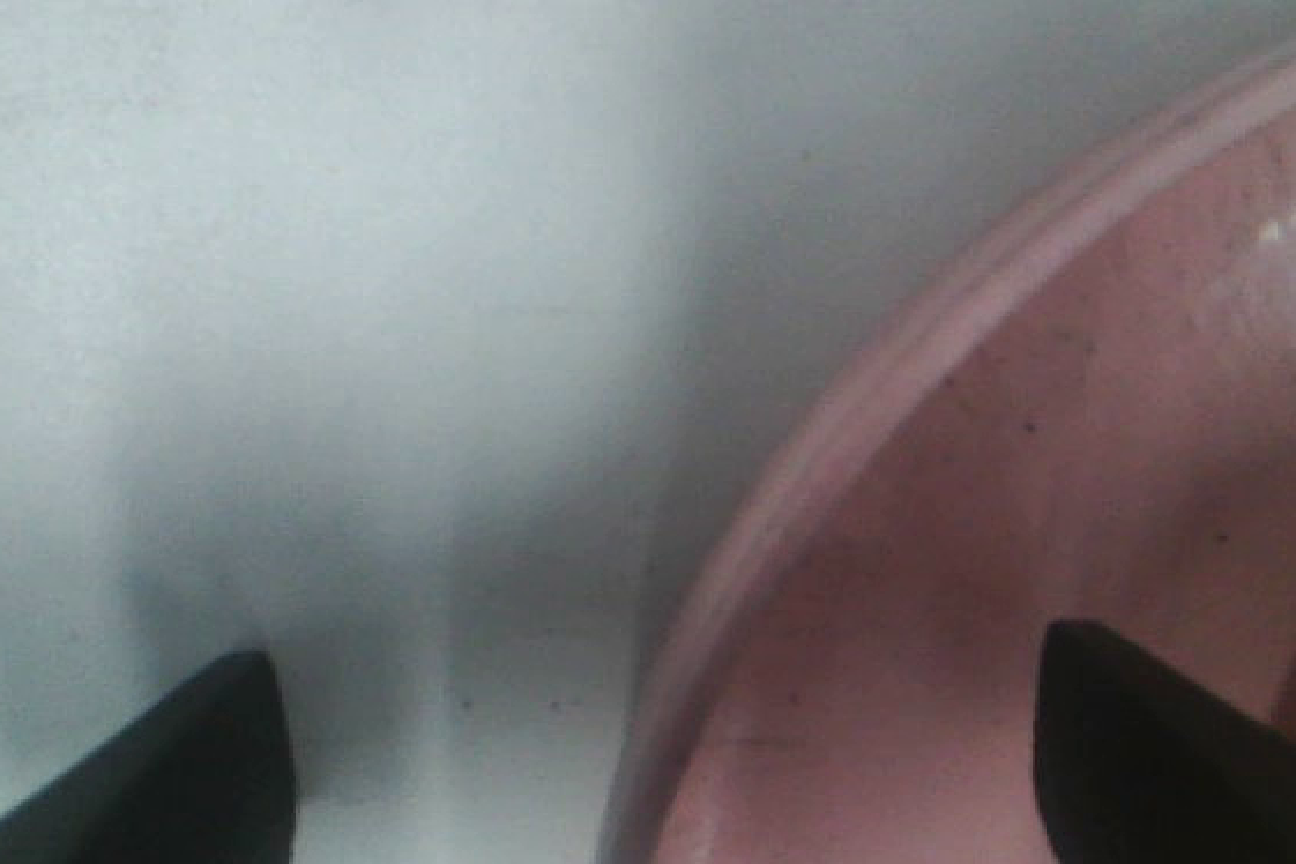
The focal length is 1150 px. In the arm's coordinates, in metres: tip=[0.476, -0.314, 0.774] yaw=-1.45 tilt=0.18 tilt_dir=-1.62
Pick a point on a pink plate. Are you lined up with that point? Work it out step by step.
Pink plate: at (1114, 426)
Where the gripper would land: (663, 736)
Error right in the image ~ 0.046 m
Error up in the image ~ 0.034 m
Image right, in the arm's axes = (cos(yaw), sin(yaw)) = (cos(-1.45), sin(-1.45)) = (0.121, -0.993)
Image up, in the arm's axes = (-sin(yaw), cos(yaw)) = (0.993, 0.121)
Move = error right * image right + error up * image up = 0.046 * (0.121, -0.993) + 0.034 * (0.993, 0.121) = (0.039, -0.042) m
Target = tip + move = (0.476, -0.314) + (0.039, -0.042) = (0.515, -0.356) m
Length of the move = sqrt(0.039**2 + (-0.042)**2) = 0.057 m
Lined up (within 0.02 m)? 0.057 >= 0.02, so no
